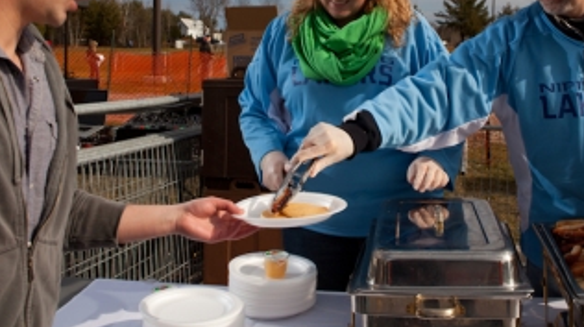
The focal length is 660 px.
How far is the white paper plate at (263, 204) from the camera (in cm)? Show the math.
Edges: (241, 212), (346, 207)
Real span ≈ 33.4 cm
Apparent span = √((346 − 241)² + (212 − 207)²) = 105 px
Distance from the camera = focal length × real span ÷ apparent span = 660 × 33.4 ÷ 105 = 209.9 cm
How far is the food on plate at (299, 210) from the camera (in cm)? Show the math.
Edges: (264, 210), (328, 210)
Real span ≈ 19.5 cm
Apparent span = 328 − 264 = 64 px
Distance from the camera = focal length × real span ÷ apparent span = 660 × 19.5 ÷ 64 = 201.1 cm
